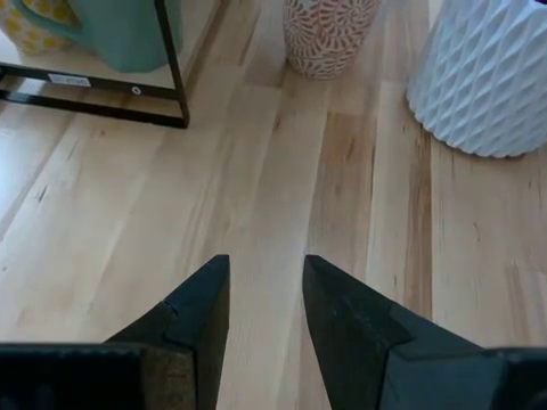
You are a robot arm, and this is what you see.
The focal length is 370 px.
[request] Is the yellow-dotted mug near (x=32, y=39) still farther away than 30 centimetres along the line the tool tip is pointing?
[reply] nope
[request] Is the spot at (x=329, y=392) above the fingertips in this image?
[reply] nope
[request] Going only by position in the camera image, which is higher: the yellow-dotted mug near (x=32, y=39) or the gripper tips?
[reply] the yellow-dotted mug near (x=32, y=39)
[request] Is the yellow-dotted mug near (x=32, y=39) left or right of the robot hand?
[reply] left
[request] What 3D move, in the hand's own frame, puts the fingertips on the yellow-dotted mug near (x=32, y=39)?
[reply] 17.8 centimetres to the left; 8.3 centimetres up; 22.9 centimetres forward
